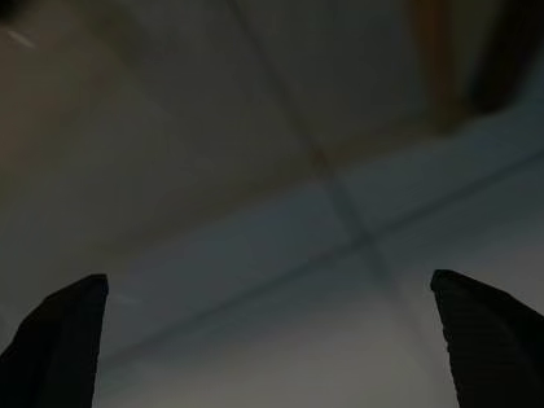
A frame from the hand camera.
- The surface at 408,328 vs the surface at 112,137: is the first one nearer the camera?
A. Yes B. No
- A
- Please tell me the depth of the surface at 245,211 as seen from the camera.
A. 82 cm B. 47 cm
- A
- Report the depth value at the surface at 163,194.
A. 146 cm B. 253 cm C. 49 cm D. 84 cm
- D
